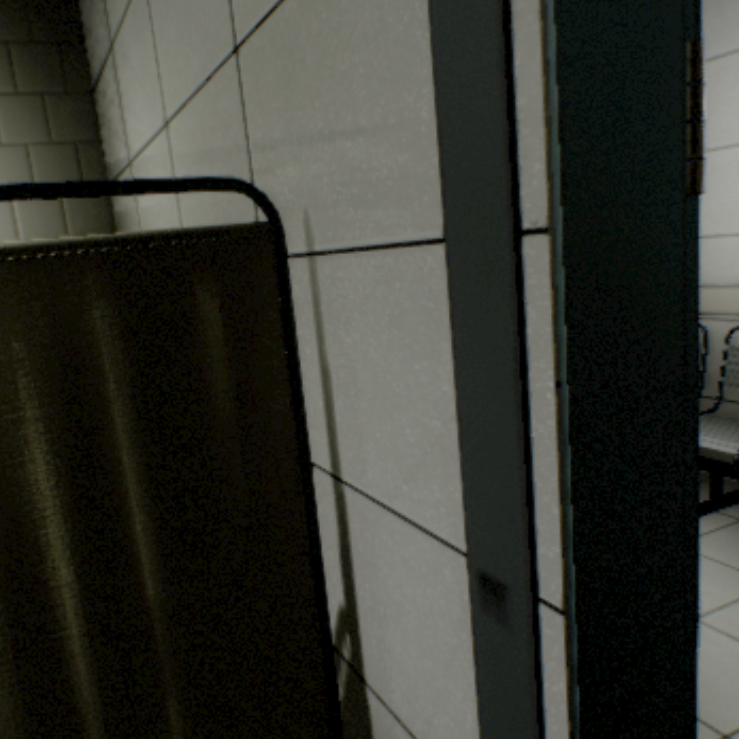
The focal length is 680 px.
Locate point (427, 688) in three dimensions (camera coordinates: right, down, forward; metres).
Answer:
(0.10, 0.61, 1.28)

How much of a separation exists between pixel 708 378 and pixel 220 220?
11.5 ft

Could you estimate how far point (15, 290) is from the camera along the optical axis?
1.08 m

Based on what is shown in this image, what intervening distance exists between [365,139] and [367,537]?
779 mm

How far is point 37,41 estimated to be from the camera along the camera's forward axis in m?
3.50

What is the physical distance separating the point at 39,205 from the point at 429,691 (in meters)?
3.33

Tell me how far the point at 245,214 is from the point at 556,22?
1.11m

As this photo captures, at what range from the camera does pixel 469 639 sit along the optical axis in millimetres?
1118

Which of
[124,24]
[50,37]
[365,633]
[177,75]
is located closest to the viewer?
[365,633]

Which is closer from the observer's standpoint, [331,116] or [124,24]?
[331,116]

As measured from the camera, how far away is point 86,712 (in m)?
1.19

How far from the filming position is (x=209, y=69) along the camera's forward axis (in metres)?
1.81

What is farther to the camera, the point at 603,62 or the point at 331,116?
the point at 331,116

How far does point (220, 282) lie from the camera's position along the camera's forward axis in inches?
51.2

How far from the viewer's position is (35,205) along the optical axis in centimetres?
357

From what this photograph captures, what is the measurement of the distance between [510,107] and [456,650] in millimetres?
856

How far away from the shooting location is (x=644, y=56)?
2.76ft

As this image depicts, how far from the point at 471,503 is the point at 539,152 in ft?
1.64

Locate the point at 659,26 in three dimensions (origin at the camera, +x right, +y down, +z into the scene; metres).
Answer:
(0.33, -0.40, 0.85)

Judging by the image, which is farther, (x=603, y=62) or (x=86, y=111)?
(x=86, y=111)

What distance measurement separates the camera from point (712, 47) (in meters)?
4.04

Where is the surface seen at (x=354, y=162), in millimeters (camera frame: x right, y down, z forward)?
(-32, -355, 1199)

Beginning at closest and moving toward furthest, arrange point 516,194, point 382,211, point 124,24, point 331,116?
1. point 516,194
2. point 382,211
3. point 331,116
4. point 124,24
